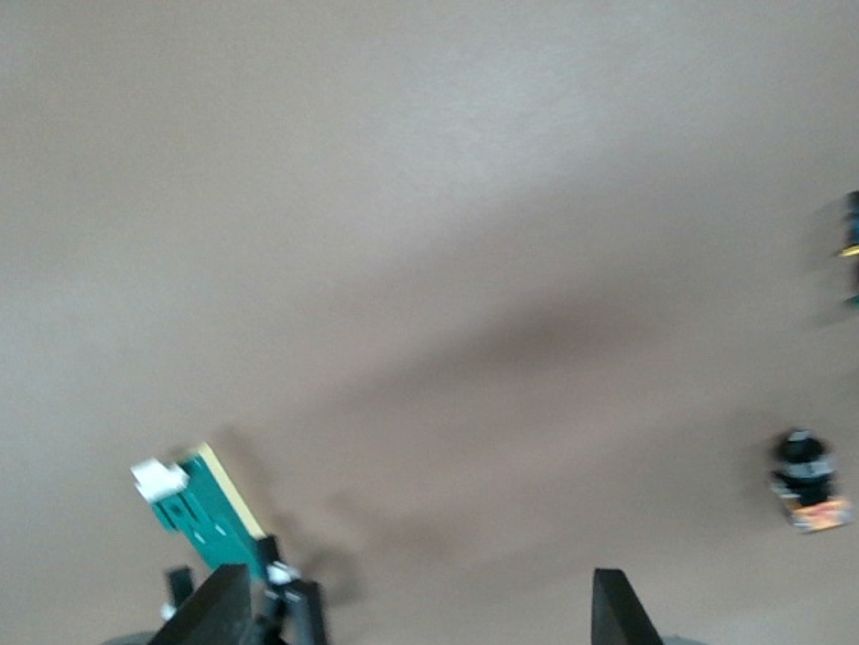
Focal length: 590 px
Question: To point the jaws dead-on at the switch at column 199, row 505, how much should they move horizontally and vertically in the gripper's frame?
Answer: Left by 19.6 cm and down by 8.3 cm.

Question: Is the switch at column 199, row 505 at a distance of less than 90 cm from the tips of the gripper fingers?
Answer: Yes.

